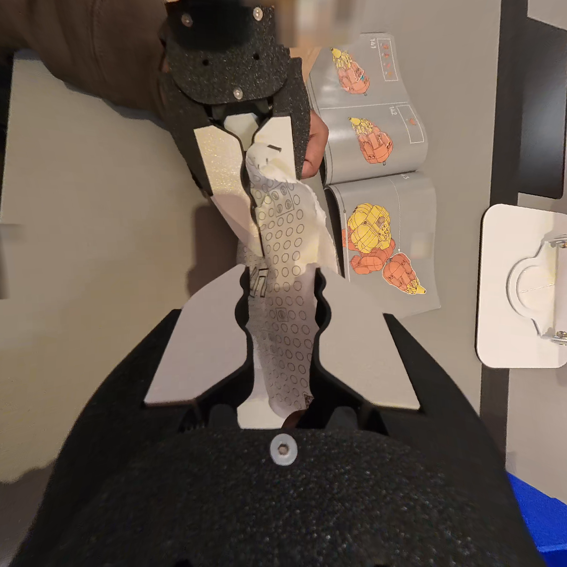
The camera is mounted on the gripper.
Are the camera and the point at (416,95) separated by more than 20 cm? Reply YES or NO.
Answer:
YES.
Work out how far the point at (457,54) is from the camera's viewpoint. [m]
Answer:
Approx. 0.32 m.
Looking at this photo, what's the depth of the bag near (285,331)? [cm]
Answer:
Approx. 15 cm.
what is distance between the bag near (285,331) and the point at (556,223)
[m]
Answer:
Approx. 0.46 m.
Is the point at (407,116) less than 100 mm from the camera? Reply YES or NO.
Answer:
NO.
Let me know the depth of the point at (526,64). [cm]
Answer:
Approx. 34 cm.
